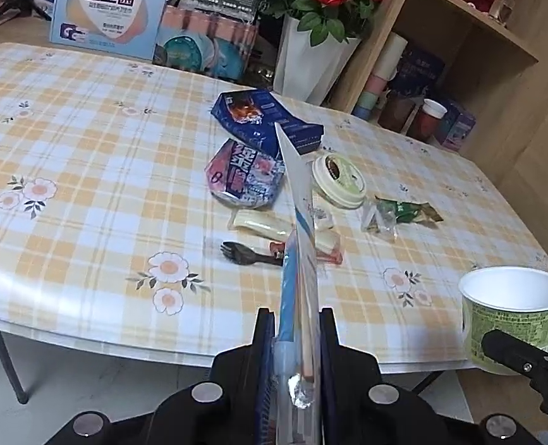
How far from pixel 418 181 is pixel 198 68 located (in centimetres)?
49.7

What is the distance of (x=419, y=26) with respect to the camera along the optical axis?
101.4 cm

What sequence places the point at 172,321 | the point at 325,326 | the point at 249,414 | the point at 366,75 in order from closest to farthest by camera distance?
the point at 249,414 → the point at 325,326 → the point at 172,321 → the point at 366,75

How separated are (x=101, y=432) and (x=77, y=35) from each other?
3.012 ft

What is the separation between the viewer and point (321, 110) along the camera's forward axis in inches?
31.45

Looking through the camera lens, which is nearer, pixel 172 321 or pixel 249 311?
pixel 172 321

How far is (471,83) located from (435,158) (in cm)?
37.6

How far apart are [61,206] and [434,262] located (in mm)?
476

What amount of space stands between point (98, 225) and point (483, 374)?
1.02 m

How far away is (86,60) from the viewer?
64.0cm

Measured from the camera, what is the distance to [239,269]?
384 mm

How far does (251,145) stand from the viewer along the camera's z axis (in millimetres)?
564

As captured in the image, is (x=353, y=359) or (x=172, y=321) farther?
(x=172, y=321)

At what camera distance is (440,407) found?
2.957ft

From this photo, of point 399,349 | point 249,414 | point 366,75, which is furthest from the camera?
point 366,75

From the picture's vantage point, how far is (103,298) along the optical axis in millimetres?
306

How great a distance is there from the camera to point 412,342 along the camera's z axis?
0.39 meters

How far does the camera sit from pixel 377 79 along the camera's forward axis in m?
0.82

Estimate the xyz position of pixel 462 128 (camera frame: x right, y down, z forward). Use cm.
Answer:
(53.0, -26.5, 98.3)

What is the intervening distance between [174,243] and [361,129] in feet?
1.83

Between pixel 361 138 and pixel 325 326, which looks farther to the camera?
pixel 361 138

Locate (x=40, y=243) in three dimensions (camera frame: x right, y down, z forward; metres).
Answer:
(-0.219, 0.020, 0.318)

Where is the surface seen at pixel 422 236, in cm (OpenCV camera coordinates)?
(22.1, 2.2, 55.2)
